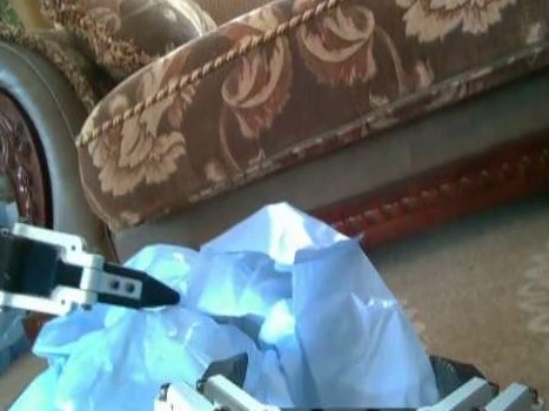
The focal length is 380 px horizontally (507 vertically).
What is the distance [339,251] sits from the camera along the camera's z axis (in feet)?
0.693

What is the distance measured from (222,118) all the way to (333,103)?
201 millimetres

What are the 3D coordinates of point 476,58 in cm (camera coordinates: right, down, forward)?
(33.8, -18.5, 61.5)

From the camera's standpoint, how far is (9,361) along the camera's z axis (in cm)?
126.0

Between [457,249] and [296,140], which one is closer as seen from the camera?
[296,140]

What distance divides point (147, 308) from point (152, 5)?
0.788 metres

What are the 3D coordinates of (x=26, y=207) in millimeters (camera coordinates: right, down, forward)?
(-533, 5, 887)

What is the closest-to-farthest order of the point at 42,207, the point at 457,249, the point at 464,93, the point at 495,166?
the point at 464,93 → the point at 495,166 → the point at 457,249 → the point at 42,207

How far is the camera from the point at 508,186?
721 mm

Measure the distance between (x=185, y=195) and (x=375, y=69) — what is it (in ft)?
1.293

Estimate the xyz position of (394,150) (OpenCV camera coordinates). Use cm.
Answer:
(24.2, -8.2, 75.2)

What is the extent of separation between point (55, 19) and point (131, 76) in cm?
22.9

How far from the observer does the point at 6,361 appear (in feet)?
4.085

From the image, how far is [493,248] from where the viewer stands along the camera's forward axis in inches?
29.63

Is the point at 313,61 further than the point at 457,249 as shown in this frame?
No

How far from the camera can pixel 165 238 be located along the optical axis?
2.839ft

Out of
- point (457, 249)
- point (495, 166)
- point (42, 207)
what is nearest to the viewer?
point (495, 166)

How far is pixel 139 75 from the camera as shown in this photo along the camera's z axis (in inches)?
30.73

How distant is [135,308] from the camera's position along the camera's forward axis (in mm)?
278

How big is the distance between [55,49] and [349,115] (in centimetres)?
63.7

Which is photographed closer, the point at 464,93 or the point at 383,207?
the point at 464,93

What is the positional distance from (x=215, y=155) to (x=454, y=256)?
518 millimetres

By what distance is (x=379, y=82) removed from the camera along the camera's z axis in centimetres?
65.1
